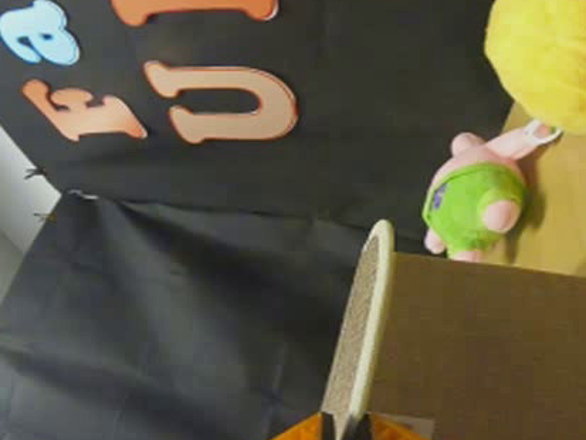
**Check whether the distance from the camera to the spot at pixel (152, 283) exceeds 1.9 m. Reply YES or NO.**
NO

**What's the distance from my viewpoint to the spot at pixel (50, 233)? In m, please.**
around 1.240 m

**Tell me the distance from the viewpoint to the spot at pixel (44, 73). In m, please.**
around 0.912 m

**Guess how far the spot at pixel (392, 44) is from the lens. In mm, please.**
around 715 mm

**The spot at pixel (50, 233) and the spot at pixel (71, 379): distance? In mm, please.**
around 503 mm

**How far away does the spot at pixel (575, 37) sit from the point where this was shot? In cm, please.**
around 20.7 cm

